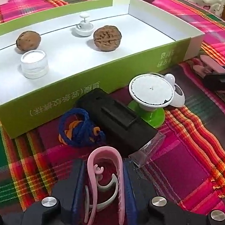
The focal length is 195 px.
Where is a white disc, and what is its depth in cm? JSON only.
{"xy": [152, 91], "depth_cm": 13.6}
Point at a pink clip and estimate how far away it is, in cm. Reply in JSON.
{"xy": [91, 167], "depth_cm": 11.1}
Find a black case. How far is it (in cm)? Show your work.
Position in the image: (118, 121)
Edge pixels: (105, 134), (128, 107)
Size in the image = √((128 - 105)² + (134 - 107)²) = 35 px
Real size ≈ 2.5 cm
Distance = focal length × real size / size in the image = 195 × 2.5 / 35 = 13.9 cm
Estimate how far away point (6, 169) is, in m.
0.124
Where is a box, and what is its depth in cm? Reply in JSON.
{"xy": [90, 77], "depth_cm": 14.3}
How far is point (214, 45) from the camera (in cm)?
26.0
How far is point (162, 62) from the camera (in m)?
0.187
